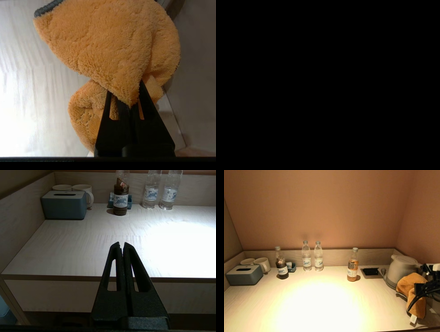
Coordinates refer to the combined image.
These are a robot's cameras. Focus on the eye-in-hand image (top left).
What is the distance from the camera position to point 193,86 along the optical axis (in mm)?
182

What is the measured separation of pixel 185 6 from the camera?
155mm

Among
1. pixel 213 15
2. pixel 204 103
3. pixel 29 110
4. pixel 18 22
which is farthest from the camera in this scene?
pixel 18 22

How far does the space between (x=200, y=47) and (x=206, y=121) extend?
3.76 inches

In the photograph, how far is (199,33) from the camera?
0.150m

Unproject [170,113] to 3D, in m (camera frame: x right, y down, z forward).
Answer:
(0.108, 0.056, 0.248)

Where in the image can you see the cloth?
(114, 49)

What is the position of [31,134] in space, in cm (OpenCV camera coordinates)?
(-11.5, 8.0, 22.0)

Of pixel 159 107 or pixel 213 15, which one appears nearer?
pixel 213 15

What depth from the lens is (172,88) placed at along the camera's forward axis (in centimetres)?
22.9

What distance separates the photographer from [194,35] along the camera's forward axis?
15.7 centimetres

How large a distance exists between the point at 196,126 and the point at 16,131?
0.263m

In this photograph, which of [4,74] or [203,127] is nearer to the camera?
[203,127]

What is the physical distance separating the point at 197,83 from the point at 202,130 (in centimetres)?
7.1

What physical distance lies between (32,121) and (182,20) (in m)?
0.248

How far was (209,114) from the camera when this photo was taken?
172 mm

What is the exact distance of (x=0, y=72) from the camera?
0.243 m

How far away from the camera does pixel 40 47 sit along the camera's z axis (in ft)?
0.860
